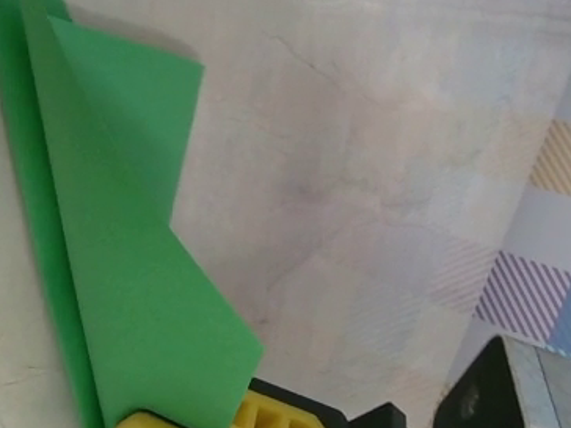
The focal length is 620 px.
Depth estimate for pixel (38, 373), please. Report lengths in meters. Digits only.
0.174
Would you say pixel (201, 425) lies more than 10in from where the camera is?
No.
